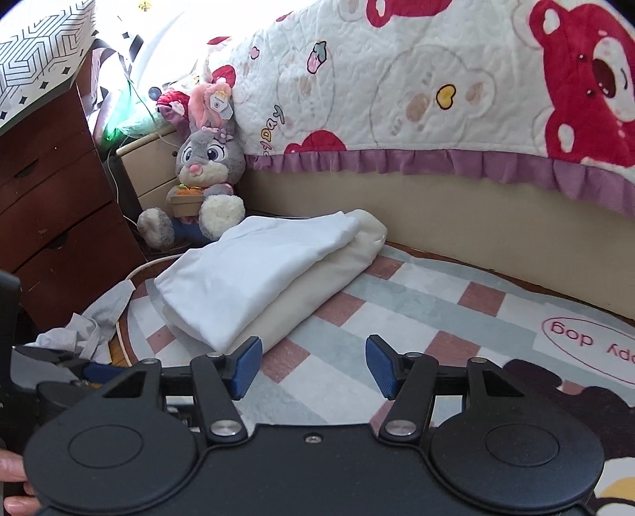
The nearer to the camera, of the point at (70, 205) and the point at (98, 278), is the point at (70, 205).
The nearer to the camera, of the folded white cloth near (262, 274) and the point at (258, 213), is the folded white cloth near (262, 274).
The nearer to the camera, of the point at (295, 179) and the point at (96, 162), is the point at (96, 162).
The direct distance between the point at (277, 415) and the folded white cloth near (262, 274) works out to 8.2 inches.
